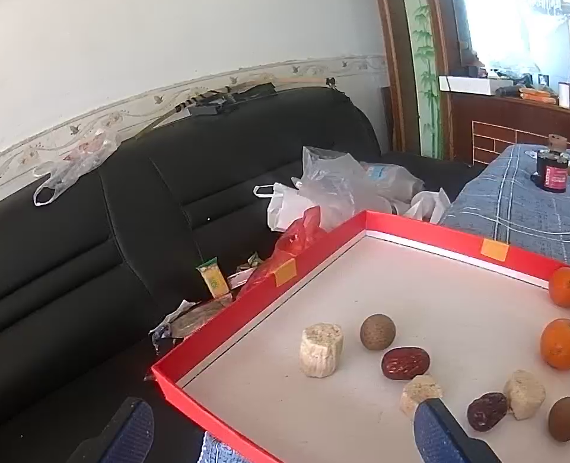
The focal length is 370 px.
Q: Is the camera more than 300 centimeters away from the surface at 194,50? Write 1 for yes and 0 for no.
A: 0
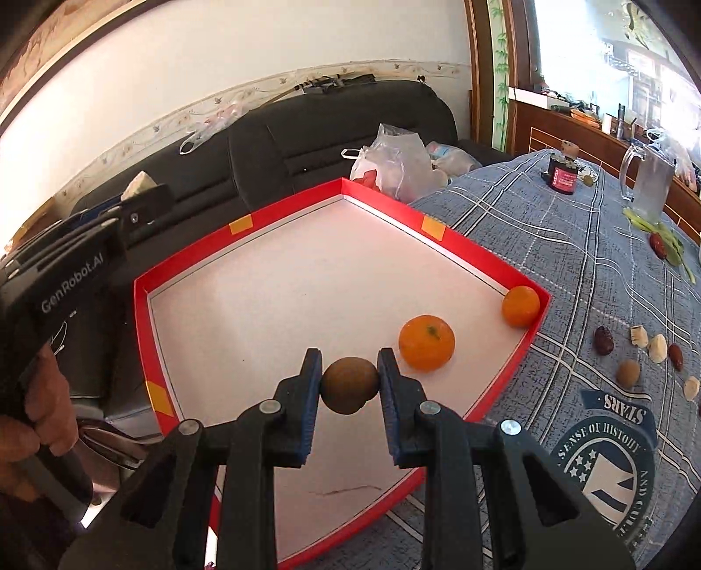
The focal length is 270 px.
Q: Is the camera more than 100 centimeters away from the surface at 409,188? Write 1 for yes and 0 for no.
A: 0
